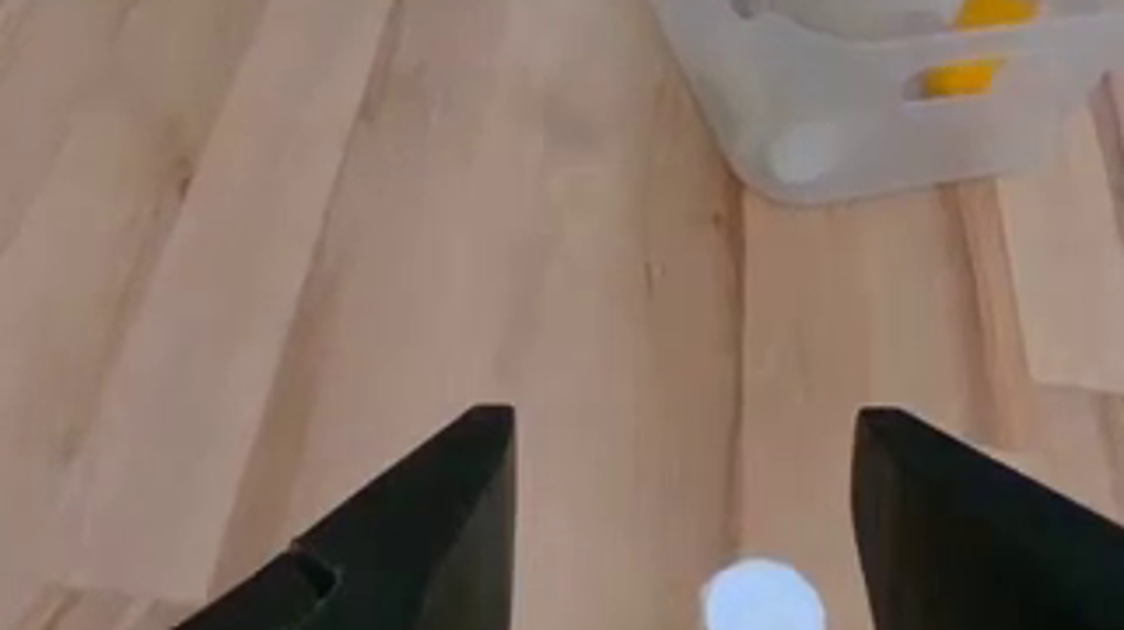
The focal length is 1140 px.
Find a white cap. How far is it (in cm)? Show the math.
Position in the image: (758, 600)
Edge pixels: (705, 619), (824, 619)
Span in the image = 824 - 705 = 119 px
Actual span ≈ 2.5 cm
Depth = focal length * actual span / span in the image = 1140 * 2.5 / 119 = 23.9 cm
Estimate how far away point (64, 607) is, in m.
0.29
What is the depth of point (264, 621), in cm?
6.4
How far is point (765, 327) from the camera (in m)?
0.36
